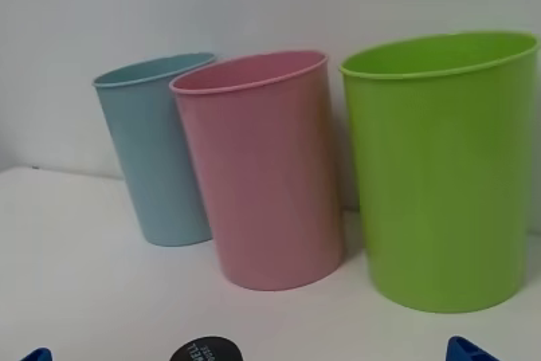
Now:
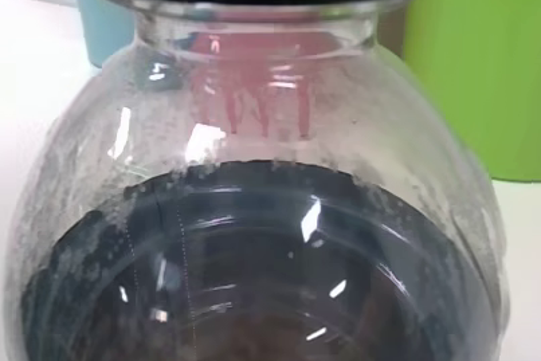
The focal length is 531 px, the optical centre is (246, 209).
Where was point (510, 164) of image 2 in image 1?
[449, 302]
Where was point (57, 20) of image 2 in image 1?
[116, 195]
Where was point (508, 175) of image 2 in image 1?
[450, 309]
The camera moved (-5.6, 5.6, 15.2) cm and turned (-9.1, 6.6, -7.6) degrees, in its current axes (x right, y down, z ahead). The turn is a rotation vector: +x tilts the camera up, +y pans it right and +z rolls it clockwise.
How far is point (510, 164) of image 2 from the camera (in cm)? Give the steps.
In image 1: (449, 302)
Lens distortion: small
Corrected for the turn = (449, 302) rotated by (9.1, -6.6, 7.6) degrees = (371, 236)
Shift in x = 371 - 510 = -139 px
Pixels from centre = 371 - 246 = 125 px
Depth = (focal length × move right - pixels from centre × move ahead) / shift = (531 × (-5.6) - 125 × 15.2) / (-139) = (-2973.6 - 1900) / (-139) = -4873.6 / (-139) = 35.1 cm
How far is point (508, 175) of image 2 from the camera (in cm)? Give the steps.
In image 1: (450, 309)
Lens distortion: small
Corrected for the turn = (450, 309) rotated by (9.1, -6.6, 7.6) degrees = (371, 242)
Shift in x = 371 - 508 = -137 px
Pixels from centre = 371 - 246 = 125 px
Depth = (focal length × move right - pixels from centre × move ahead) / shift = (531 × (-5.6) - 125 × 15.2) / (-137) = (-2973.6 - 1900) / (-137) = -4873.6 / (-137) = 35.6 cm
